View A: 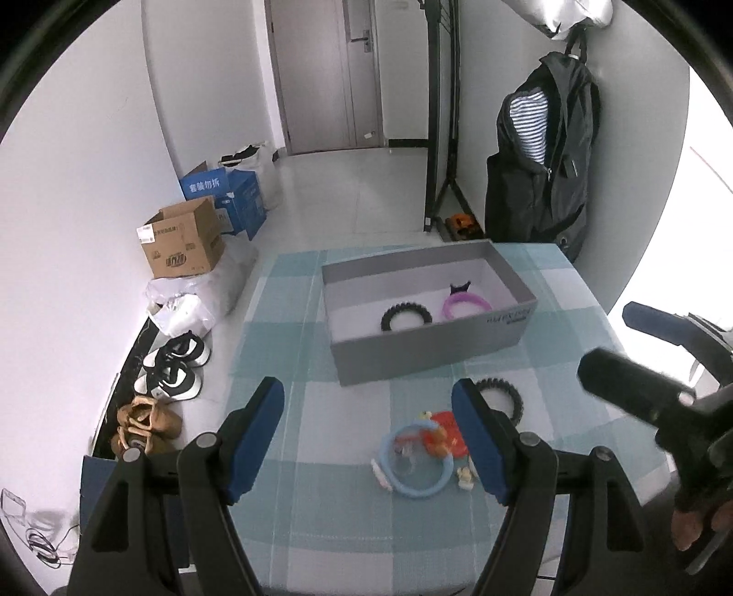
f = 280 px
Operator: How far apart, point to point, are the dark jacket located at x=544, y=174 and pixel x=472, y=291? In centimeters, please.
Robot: 28.6
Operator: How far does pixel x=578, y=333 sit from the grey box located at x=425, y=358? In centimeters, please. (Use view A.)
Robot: 19.2
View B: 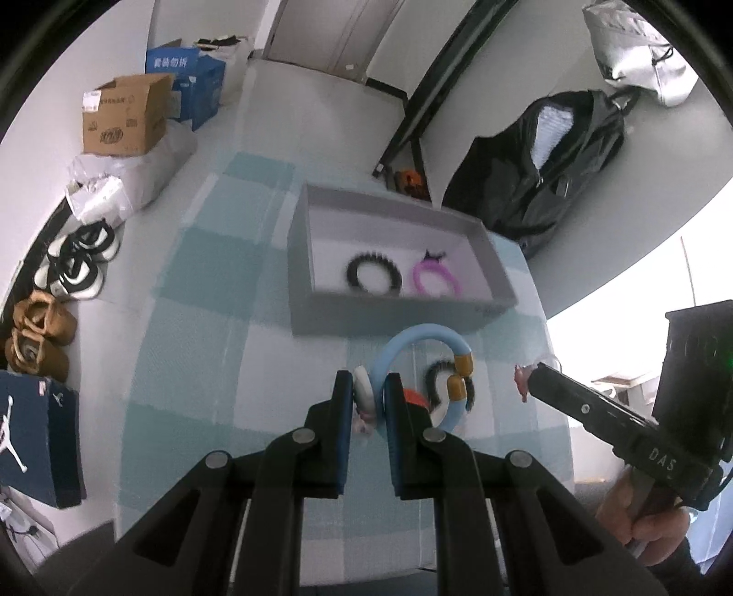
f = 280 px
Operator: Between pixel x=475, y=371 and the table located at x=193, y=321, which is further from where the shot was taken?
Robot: pixel x=475, y=371
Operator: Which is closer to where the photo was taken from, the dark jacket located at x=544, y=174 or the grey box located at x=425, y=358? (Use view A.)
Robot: grey box
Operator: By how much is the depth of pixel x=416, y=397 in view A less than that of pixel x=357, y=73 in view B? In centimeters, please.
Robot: 139.8
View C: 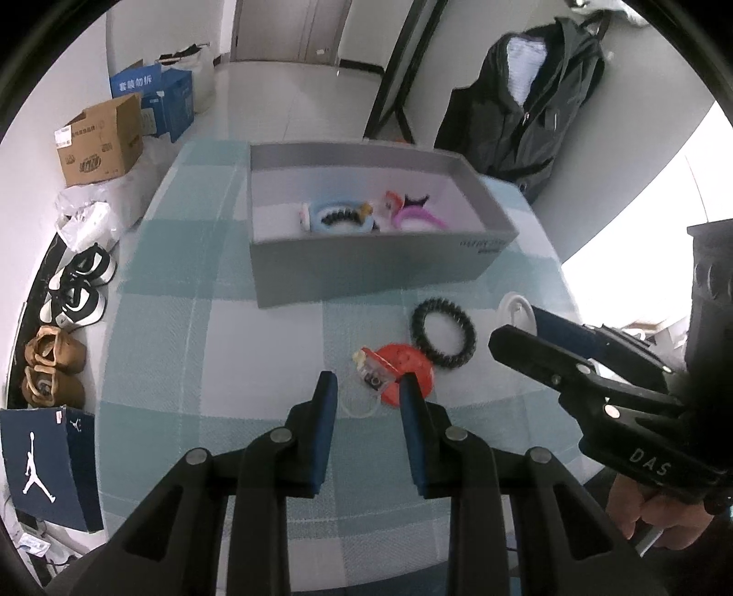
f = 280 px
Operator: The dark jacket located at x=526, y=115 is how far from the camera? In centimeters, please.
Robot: 30.5
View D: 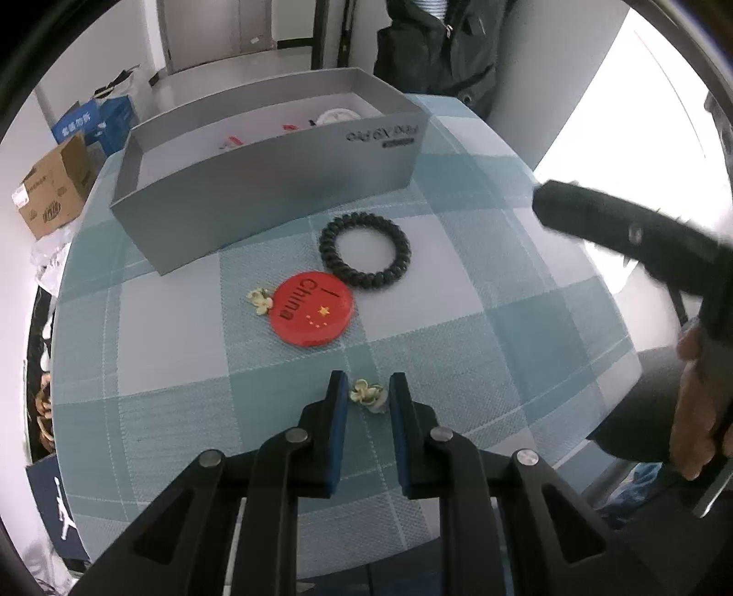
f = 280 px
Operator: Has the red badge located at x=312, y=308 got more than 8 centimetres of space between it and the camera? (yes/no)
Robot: Yes
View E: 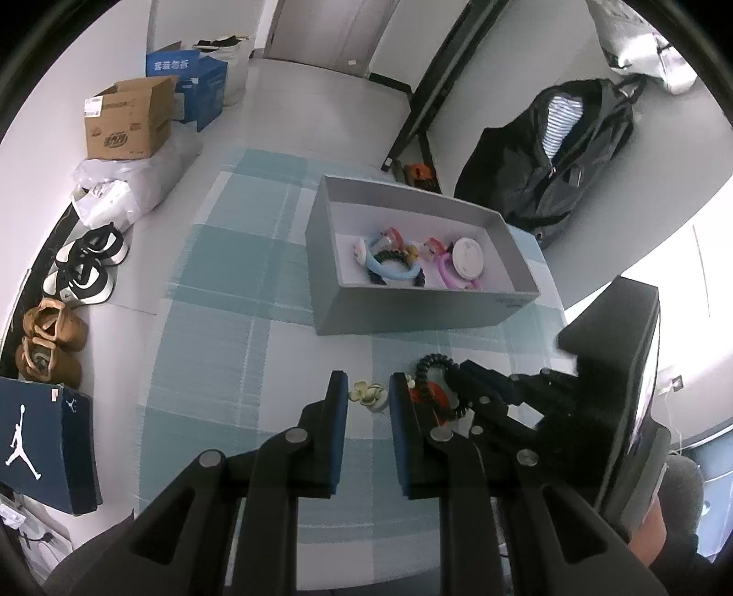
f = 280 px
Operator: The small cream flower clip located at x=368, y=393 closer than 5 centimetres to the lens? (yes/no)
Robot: No
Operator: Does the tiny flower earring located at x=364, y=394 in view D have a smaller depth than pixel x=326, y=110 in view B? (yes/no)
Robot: Yes
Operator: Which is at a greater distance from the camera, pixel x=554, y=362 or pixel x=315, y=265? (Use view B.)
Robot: pixel x=554, y=362
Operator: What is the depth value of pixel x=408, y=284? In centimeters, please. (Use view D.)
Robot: 15.5
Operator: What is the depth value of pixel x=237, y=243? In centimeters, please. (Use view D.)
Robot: 15.3
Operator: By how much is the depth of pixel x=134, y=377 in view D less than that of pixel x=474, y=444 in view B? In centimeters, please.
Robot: 9.8
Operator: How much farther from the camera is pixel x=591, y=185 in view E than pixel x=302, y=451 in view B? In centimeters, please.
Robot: 29.3
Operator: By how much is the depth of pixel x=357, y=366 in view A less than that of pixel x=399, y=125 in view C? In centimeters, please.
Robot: 96.9
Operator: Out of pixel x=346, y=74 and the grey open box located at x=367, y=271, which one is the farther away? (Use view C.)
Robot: pixel x=346, y=74
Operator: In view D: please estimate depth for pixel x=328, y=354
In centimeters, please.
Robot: 13.3
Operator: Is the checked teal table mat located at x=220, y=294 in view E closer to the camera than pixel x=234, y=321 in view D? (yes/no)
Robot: No
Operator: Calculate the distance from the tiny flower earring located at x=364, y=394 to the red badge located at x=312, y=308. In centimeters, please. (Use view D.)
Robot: 4.8
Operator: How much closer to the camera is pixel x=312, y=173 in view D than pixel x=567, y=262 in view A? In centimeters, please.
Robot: 19.8
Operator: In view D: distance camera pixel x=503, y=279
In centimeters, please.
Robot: 16.6
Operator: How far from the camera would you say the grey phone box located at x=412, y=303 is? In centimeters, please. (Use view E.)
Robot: 17.4
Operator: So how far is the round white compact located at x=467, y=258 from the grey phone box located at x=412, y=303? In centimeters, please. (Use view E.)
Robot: 12.5
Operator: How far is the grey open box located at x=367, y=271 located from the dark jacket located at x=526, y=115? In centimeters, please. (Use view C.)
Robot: 40.0
